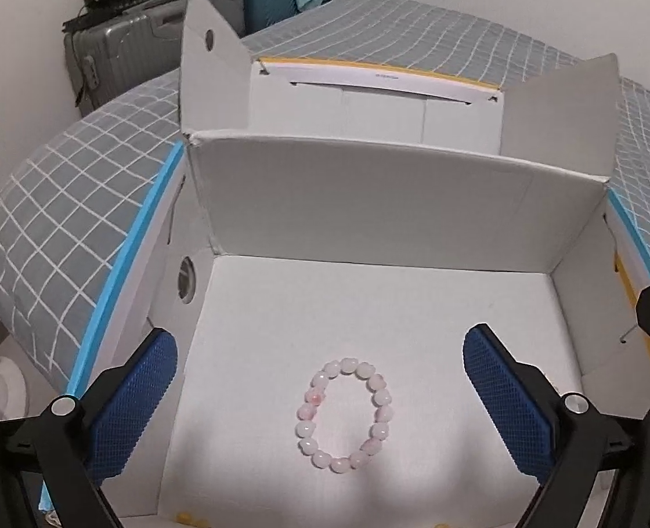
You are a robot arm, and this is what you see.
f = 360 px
Q: Tell which is farther away: the open white cardboard box at (380, 214) or point (378, 161).
A: The open white cardboard box at (380, 214) sits farther back.
Q: Point (428, 331) is how far from the open white cardboard box at (380, 214)? Use cm.
A: It's about 9.8 cm.
Q: What's the spatial distance between point (378, 161) and point (395, 476)? Use cm.
A: Roughly 20.7 cm.
Q: Compute the norm of the vector from point (229, 66) to point (96, 398). Use cm.
A: The distance is about 32.1 cm.
Q: i need the depth for point (96, 398)
Use cm.
A: The depth is 7.0 cm.
Q: Quick one: point (468, 13) nearer the lens than point (428, 331)?
A: No
